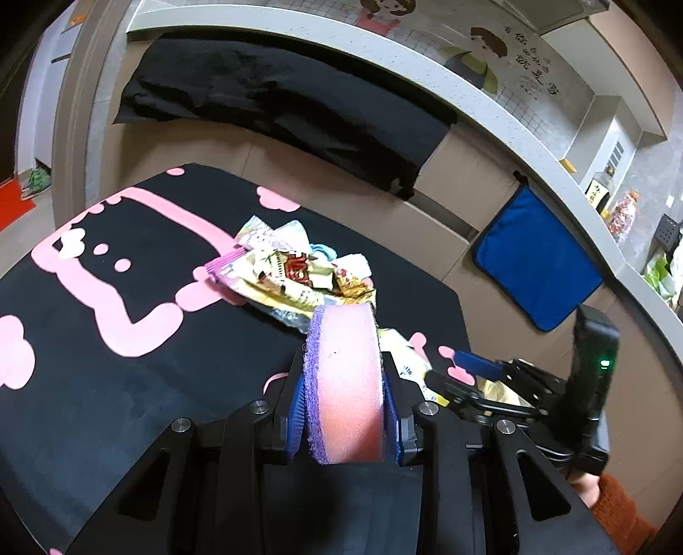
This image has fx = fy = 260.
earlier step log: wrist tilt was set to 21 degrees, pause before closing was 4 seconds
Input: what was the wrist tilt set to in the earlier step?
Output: the wrist tilt was set to 21 degrees.
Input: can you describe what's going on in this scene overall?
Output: a black gripper is holding a pink and purple sponge over a black surface with pink shapes on it, with a pile of crumpled wrappers just behind. a second black gripper device is held at the right by someone in a rusty orange sleeve. in the background there are beige cabinets with a blue cloth hanging on them, under a pale countertop.
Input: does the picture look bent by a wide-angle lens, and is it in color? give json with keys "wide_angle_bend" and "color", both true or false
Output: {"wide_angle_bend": true, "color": true}
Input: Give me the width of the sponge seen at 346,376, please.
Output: The sponge seen at 346,376: about 27mm.
